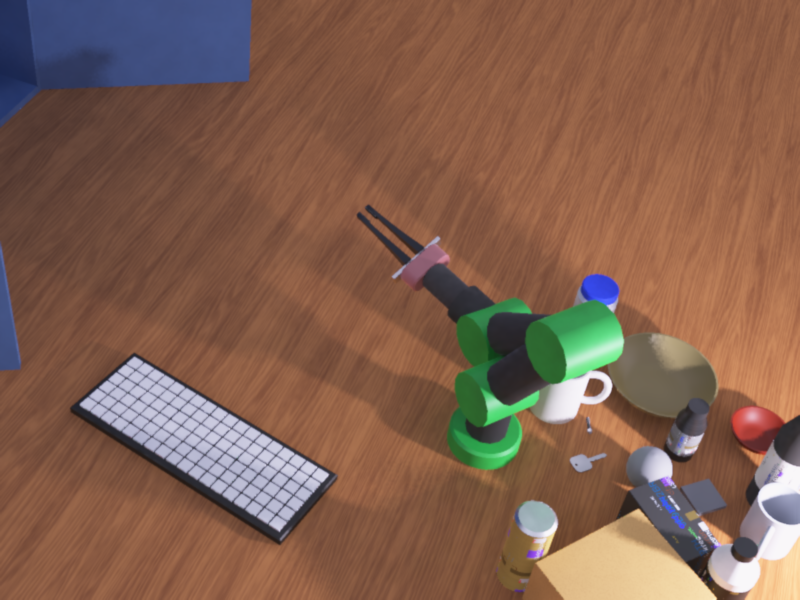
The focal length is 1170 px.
Report the depth value at the keyboard at (206, 447).
(a) 0.3 metres
(b) 1.6 metres
(c) 0.5 metres
(d) 0.9 metres
b
Compute the depth of the ball at (648, 465) in camera coordinates.
(a) 1.6 metres
(b) 2.7 metres
(c) 4.7 metres
a
what is distance of the surface at (214, 580) to the camera
(a) 1.5 metres
(b) 2.3 metres
a
When you look at this photo, can you tell me which of the two, the surface at (597, 441) or the can at (526, 544), is positioned farther away from the camera that took it?
(a) the can at (526, 544)
(b) the surface at (597, 441)
b
Is the distance from the camera to the tile at (703, 497) greater than the distance to the surface at (499, 257)?
(a) No
(b) Yes
a
Need depth of the surface at (456, 447) from the camera.
(a) 1.6 metres
(b) 1.1 metres
a
